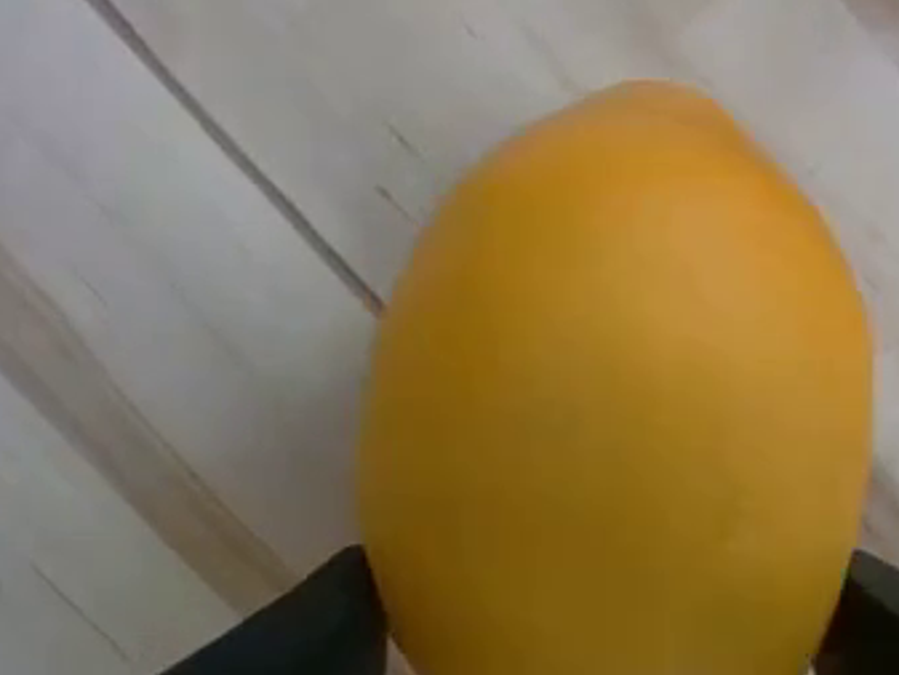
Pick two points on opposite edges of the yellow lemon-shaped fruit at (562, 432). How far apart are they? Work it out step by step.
Physical span ≈ 5.2 cm
Edges: (361, 432), (870, 432)
Apparent span = 870 - 361 = 509 px
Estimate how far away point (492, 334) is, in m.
0.080
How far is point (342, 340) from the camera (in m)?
0.128
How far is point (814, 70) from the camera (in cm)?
13.7
